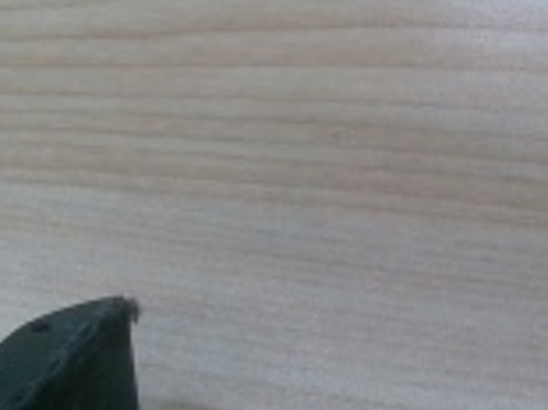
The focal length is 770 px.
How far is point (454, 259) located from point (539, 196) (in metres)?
0.02

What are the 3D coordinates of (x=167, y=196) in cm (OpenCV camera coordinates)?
(-1.9, -0.1, 14.6)

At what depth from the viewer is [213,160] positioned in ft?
0.49

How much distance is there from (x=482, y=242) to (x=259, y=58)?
0.202 ft

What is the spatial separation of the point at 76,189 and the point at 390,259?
0.198ft

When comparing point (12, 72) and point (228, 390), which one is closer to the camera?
point (228, 390)

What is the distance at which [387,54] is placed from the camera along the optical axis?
158 millimetres

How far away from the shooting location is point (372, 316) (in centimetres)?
12.5

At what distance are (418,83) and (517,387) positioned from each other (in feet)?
0.21

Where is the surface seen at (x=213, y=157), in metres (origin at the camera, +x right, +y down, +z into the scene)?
(-0.011, -0.009, 0.149)

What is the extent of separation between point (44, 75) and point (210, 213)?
0.168 feet

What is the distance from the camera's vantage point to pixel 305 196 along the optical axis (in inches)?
5.55

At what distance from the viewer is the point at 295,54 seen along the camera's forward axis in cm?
16.1

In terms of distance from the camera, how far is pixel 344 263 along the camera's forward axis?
0.13 meters

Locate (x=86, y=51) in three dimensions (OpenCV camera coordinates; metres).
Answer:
(-0.037, -0.031, 0.171)

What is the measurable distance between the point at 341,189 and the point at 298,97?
0.94 inches

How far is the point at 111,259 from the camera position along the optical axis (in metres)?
0.14

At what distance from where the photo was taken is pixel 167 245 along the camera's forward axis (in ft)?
0.46

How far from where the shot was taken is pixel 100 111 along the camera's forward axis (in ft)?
0.53
